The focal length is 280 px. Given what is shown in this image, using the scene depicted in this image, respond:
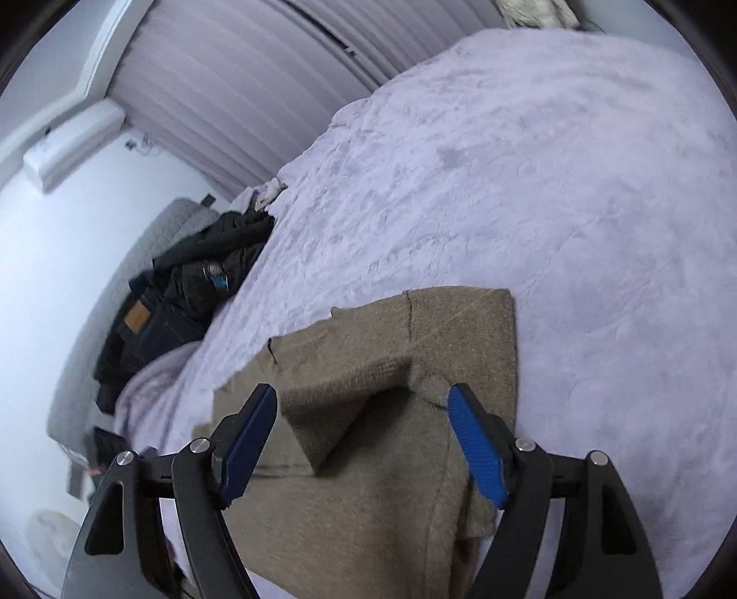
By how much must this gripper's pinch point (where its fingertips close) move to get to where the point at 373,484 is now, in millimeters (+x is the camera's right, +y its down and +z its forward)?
(7, 74, 30)

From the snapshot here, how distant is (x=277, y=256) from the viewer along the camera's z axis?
56.0 cm

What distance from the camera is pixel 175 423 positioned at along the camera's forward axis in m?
0.566

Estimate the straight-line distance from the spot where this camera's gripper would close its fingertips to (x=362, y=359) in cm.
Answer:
11.6

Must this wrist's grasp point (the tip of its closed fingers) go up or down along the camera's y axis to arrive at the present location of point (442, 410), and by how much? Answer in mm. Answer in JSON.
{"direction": "down", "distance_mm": 21}

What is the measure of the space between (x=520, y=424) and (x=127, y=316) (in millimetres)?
961

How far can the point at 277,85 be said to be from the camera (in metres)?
1.245

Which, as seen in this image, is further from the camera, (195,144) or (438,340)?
(195,144)

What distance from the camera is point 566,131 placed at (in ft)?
0.605

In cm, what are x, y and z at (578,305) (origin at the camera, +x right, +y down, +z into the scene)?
(13.0, -0.5, 13.3)

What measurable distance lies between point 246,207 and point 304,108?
0.796 m

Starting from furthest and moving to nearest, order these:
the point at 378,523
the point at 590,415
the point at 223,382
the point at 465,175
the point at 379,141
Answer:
1. the point at 379,141
2. the point at 223,382
3. the point at 465,175
4. the point at 378,523
5. the point at 590,415

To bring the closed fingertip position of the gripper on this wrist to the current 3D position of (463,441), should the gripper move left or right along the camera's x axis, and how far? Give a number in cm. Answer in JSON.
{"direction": "right", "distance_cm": 3.6}

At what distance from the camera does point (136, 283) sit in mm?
677

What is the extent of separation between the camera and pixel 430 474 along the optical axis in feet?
0.457

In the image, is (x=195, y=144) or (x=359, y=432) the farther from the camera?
(x=195, y=144)

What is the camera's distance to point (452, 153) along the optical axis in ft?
0.992

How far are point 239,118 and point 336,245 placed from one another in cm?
176.1

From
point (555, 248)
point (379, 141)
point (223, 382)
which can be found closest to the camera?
point (555, 248)

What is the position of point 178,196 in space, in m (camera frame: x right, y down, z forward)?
(-1.355, -0.873, 1.638)

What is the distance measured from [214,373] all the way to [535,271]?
584 millimetres

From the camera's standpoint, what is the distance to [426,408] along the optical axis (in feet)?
0.550

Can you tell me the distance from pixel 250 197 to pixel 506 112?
1.294 m

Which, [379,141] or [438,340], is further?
[379,141]

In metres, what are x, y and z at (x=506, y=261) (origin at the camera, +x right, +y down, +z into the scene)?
(0.109, -0.039, 0.190)

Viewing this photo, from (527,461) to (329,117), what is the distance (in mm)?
1861

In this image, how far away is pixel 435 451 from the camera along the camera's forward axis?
0.146 m
